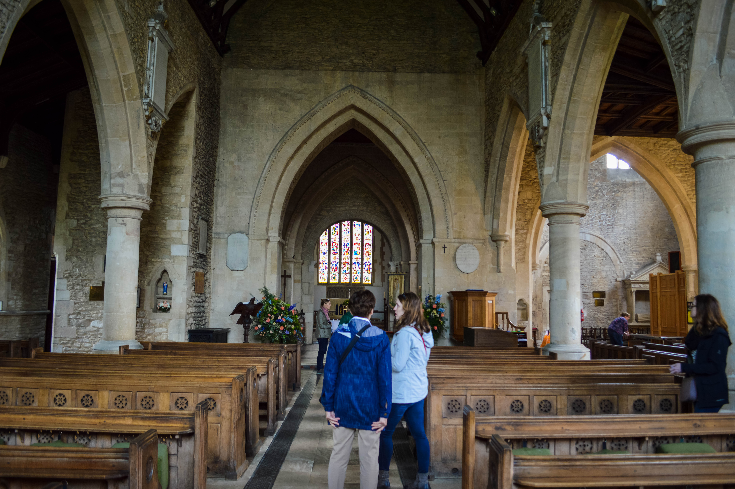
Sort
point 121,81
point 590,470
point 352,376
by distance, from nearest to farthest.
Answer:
point 590,470, point 352,376, point 121,81

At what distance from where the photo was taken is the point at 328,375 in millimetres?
2910

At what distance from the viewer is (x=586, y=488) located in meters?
2.19

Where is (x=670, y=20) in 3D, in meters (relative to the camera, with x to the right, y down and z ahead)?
(2.62, -1.94, 4.60)

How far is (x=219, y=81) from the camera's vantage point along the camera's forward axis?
11.4 m

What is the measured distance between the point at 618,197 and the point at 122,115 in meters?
16.7

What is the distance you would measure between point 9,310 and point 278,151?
237 inches

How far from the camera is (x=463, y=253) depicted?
1126 centimetres

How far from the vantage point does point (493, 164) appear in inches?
436

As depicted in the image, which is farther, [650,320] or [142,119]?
[650,320]

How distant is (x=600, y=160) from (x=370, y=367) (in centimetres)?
1817

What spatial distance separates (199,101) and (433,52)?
206 inches

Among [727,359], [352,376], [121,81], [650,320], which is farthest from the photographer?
[650,320]

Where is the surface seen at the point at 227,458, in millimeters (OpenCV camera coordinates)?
(-968, 1482, 3680)

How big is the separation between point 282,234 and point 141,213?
25.3ft

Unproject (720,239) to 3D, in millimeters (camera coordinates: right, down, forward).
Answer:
(2520, -36, 3785)

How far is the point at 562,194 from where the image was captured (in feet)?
24.2

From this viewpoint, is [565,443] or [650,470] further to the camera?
[565,443]

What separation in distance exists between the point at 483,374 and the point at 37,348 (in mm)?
4415

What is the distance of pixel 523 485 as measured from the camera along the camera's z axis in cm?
217

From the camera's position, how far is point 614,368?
4836 millimetres

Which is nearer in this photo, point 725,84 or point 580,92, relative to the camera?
point 725,84

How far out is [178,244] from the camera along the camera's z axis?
944cm
